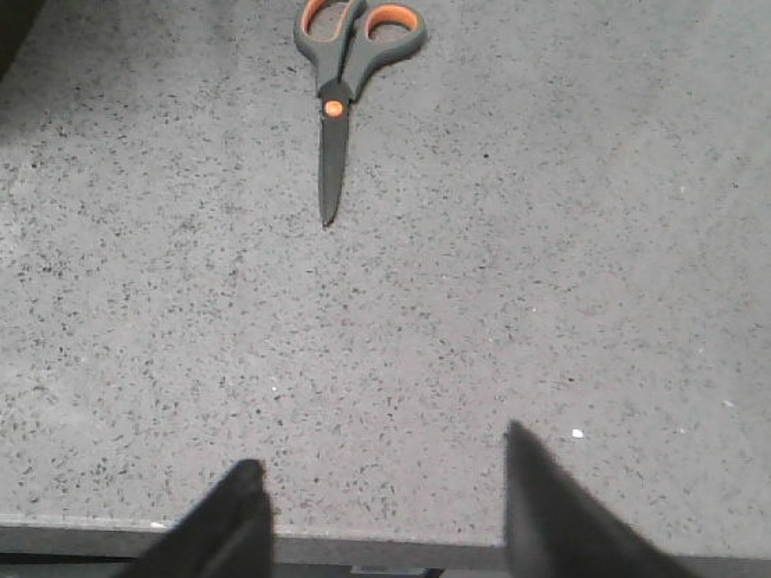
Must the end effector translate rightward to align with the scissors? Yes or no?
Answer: no
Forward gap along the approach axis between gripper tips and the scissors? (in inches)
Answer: 13.4 inches
